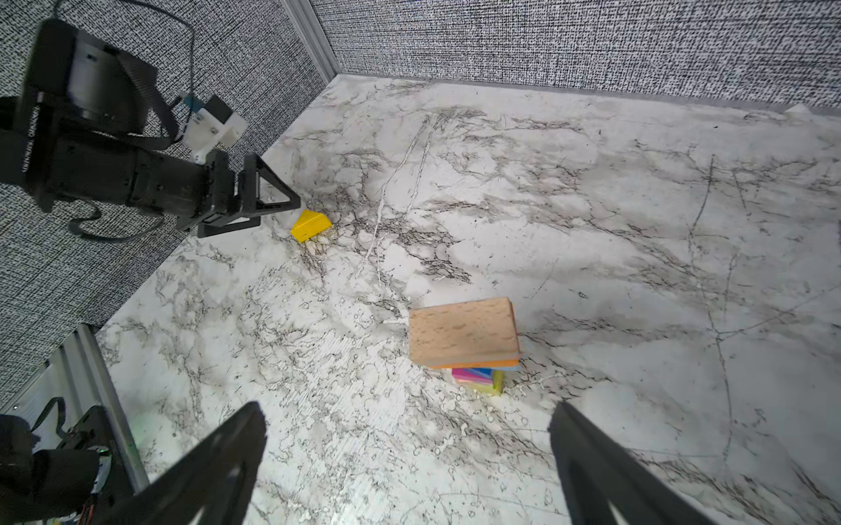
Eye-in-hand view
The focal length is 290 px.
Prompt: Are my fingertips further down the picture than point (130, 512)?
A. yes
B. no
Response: B.

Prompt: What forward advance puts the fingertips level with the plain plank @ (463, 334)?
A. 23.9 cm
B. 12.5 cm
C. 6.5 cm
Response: C.

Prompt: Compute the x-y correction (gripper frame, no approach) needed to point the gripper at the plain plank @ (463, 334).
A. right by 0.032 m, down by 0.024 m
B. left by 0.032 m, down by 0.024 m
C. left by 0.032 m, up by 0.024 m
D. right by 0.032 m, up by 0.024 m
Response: A.

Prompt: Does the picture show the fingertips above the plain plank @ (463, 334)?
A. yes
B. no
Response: B.

